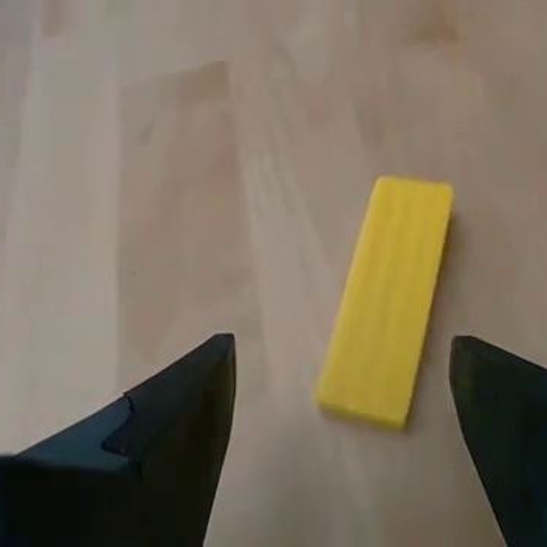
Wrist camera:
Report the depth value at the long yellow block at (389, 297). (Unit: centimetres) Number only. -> 13.5
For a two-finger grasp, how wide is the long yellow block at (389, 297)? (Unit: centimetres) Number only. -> 2.4
